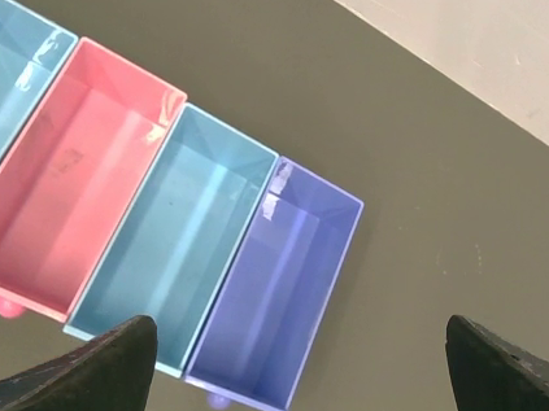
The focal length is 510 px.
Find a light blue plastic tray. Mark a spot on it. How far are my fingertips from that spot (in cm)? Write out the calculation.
Where the fingertips would meet: at (299, 325), depth ≈ 14.9 cm
Light blue plastic tray: at (164, 265), depth ≈ 39.1 cm
Ahead = object depth - fingertip depth = 39.1 - 14.9 = 24.2 cm
Right of the fingertips ≈ -11.0 cm
Down from the fingertips ≈ -1.3 cm
Total distance = √(ahead² + right² + down²) = √(24.2² + (-11.0)² + (-1.3)²) = 26.6 cm
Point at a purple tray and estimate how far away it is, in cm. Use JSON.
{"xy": [251, 352], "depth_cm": 40.8}
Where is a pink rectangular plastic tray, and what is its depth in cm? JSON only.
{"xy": [31, 241], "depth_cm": 35.9}
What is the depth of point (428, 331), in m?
0.47
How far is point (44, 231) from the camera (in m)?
0.36
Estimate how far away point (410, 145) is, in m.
0.49
